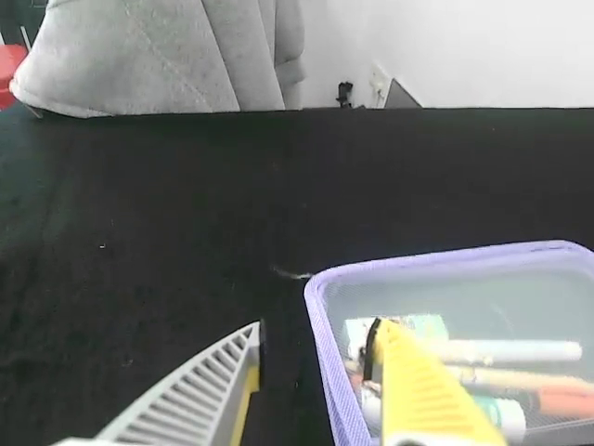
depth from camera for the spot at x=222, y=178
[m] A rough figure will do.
Around 0.39 m.
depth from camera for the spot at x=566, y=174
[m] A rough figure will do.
Around 0.42 m.
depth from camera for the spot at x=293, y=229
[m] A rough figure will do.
Around 0.35 m.
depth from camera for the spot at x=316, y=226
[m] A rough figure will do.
Around 0.35 m.
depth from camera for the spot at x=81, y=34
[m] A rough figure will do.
Around 0.43 m.
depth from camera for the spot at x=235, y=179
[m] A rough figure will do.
Around 0.39 m.
